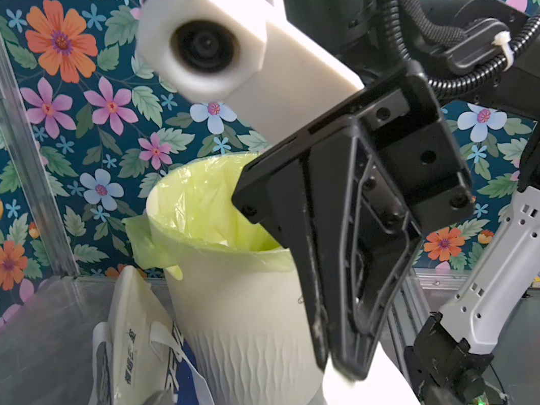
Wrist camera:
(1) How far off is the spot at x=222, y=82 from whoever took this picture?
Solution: 13.8cm
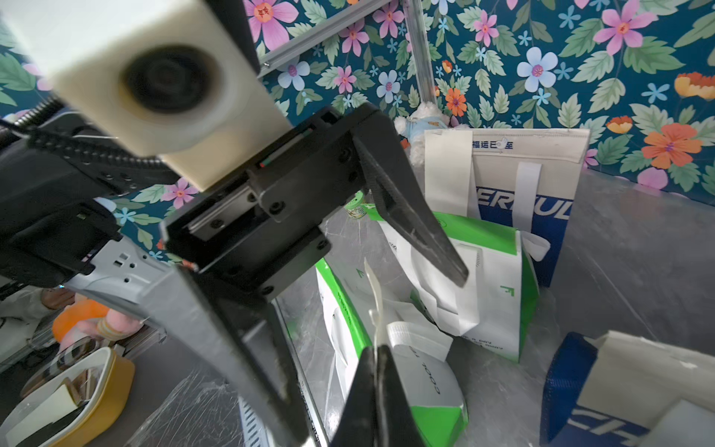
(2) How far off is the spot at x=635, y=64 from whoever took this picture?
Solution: 40.9cm
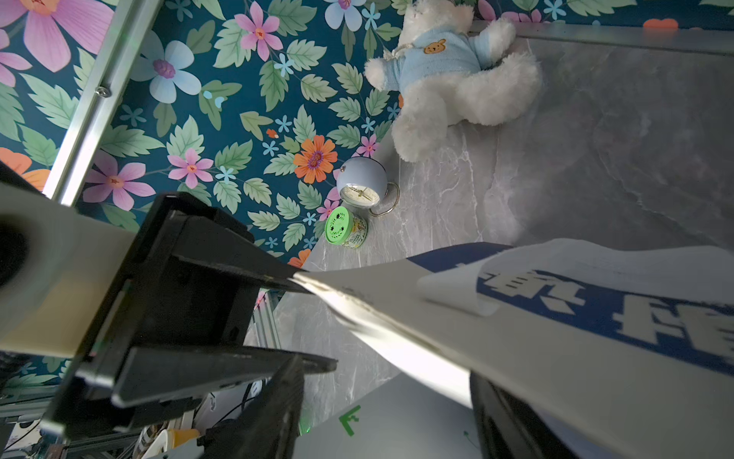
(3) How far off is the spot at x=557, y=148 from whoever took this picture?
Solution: 31.1cm
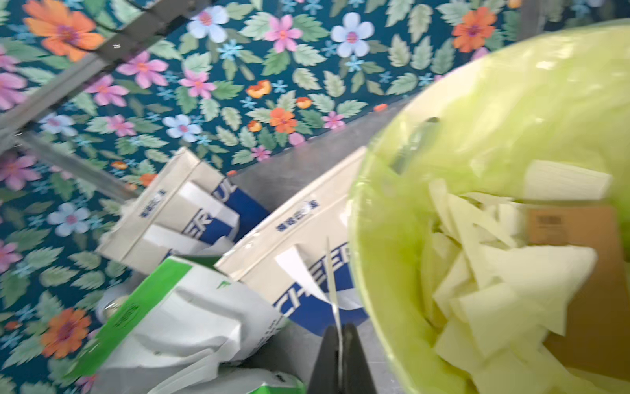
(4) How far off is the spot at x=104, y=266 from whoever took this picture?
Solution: 83.7cm
